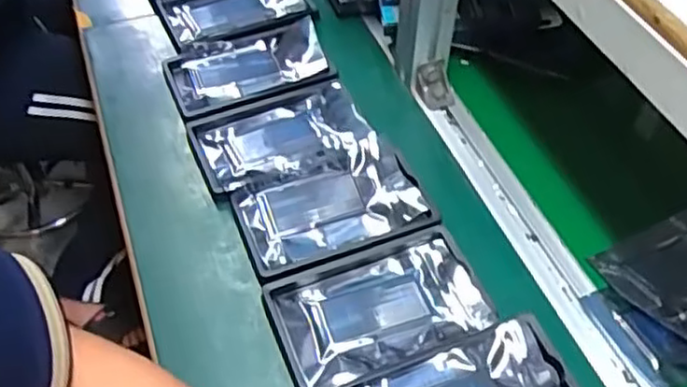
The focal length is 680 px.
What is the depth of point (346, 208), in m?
0.57
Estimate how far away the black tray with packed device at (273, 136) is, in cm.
63.5
